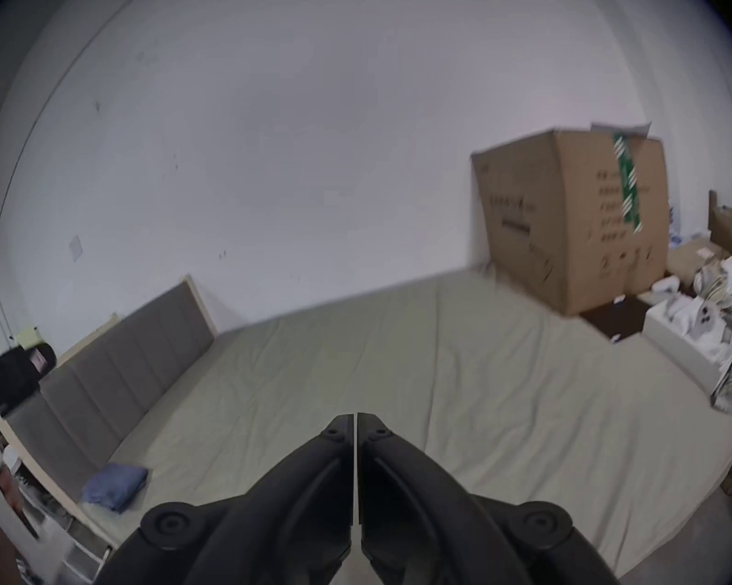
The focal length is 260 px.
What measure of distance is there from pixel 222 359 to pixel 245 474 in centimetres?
77.3

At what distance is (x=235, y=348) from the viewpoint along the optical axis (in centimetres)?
116.6

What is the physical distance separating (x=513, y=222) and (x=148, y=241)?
180.2 centimetres

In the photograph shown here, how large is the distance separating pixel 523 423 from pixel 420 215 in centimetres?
94.7

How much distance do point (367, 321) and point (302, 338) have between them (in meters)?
0.277

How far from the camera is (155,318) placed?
0.927m

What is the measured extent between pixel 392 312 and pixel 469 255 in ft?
1.638

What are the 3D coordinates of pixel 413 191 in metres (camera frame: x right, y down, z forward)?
(0.210, -0.449, 1.097)

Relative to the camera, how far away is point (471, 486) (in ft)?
1.025

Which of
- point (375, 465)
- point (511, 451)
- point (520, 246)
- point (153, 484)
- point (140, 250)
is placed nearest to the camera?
point (375, 465)

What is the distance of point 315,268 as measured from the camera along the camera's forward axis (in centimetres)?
121.8

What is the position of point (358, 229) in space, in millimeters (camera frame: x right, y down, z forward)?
(-31, -284, 1158)

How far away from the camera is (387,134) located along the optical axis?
1.014 m

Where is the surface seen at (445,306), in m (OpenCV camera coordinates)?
(0.286, 0.048, 0.920)

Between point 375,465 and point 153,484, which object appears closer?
point 375,465

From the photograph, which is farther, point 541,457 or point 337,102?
point 337,102

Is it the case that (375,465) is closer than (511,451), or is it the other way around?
(375,465)

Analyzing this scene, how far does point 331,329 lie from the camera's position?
103.1 centimetres

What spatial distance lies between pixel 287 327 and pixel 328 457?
3.922 ft

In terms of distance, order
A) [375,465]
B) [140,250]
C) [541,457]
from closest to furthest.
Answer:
1. [375,465]
2. [541,457]
3. [140,250]

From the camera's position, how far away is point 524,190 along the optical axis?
0.685m

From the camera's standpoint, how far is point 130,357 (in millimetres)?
734

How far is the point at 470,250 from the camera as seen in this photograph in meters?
1.180
